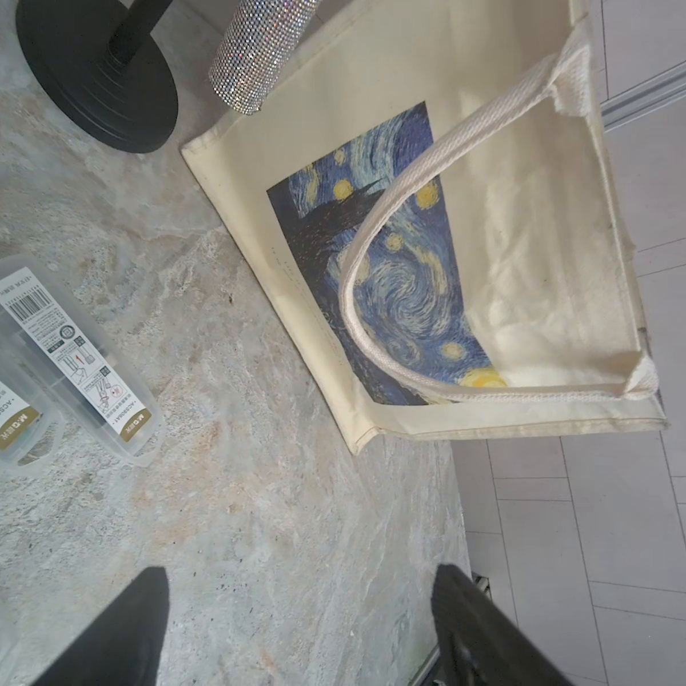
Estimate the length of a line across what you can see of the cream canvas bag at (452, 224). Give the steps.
Physical size ≈ 27.3 cm
Edge pixels: (249, 264), (612, 194)
Size in pixels = √((612 − 249)² + (264 − 194)²) = 370 px
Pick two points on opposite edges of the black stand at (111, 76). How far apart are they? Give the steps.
Physical size ≈ 10.2 cm
Edge pixels: (35, 76), (171, 76)
Size in pixels = 171 − 35 = 136 px
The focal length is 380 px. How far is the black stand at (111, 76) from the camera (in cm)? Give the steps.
Depth = focal length × physical size ÷ size in pixels = 380 × 10.2 ÷ 136 = 28.5 cm
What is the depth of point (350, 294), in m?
0.274
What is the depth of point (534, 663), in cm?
6.2
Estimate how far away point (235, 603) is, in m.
0.304
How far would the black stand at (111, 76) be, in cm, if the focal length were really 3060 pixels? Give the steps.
Depth = focal length × physical size ÷ size in pixels = 3060 × 10.2 ÷ 136 = 229.5 cm
